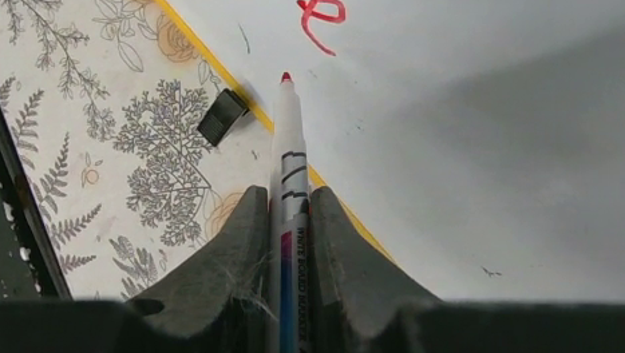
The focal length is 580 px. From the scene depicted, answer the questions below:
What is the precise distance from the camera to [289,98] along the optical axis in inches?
6.83

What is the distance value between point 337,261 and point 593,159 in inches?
3.92

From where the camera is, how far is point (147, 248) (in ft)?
1.009

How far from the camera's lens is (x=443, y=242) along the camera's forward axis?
0.228 metres

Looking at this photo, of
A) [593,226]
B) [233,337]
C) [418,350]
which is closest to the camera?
[418,350]

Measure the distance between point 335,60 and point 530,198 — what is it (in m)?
0.081

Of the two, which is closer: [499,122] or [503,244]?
[499,122]

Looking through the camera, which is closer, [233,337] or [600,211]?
[233,337]

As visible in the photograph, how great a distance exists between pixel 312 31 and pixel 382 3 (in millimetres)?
37

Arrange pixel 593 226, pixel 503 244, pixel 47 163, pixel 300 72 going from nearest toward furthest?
1. pixel 593 226
2. pixel 503 244
3. pixel 300 72
4. pixel 47 163

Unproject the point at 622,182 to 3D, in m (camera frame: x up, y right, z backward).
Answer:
(-0.001, 0.084, -0.159)

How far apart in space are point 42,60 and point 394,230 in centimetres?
21.3

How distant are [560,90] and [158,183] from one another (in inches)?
8.31

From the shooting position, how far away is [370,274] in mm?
90

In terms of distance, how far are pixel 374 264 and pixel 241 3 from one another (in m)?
0.161

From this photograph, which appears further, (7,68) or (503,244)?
(7,68)

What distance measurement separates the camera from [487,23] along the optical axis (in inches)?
6.17

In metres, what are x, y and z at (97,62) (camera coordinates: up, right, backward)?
(0.062, -0.117, -0.305)

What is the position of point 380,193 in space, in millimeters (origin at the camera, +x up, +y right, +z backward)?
(-6, 27, -236)

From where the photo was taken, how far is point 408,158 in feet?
0.698

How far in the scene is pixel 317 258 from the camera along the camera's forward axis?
10.2 cm

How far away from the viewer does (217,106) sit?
256mm

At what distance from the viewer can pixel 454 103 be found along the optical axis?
0.182 meters
